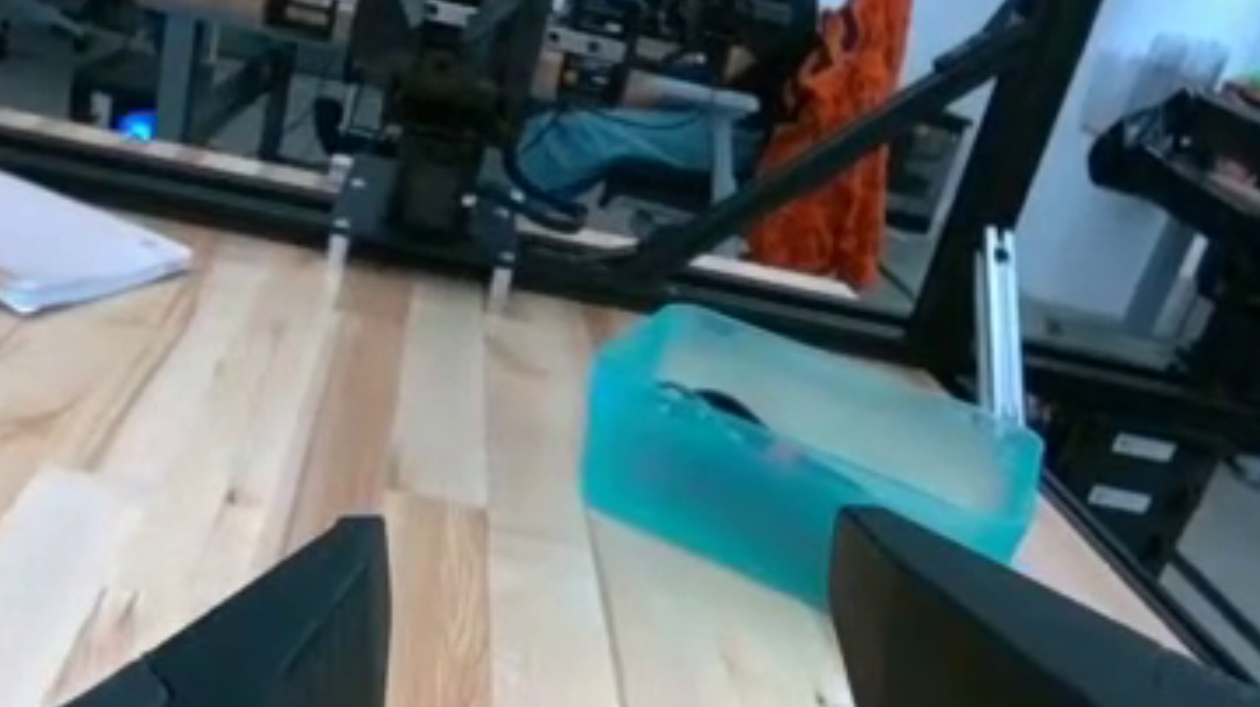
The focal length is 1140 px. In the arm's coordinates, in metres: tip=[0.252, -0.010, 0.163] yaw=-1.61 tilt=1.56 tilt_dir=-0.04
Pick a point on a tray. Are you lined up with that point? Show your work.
Tray: pixel (810, 484)
Going straight down, the gripper lands: below the image
Error right in the image ≈ 0.144 m
Error up in the image ≈ 0.314 m
Image right, in the arm's axes = (cos(yaw), sin(yaw)) = (cos(-1.61), sin(-1.61)) = (-0.039, -0.999)
Image up, in the arm's axes = (-sin(yaw), cos(yaw)) = (0.999, -0.039)
Move = error right × image right + error up × image up = 0.144 × (-0.039, -0.999) + 0.314 × (0.999, -0.039) = (0.308, -0.156) m
New position = tip + move = (0.252, -0.010) + (0.308, -0.156) = (0.560, -0.166) m
Distance to move = √(0.308² + (-0.156)²) = 0.345 m
Lined up (within 0.02 m)? 0.345 ≥ 0.02, so no
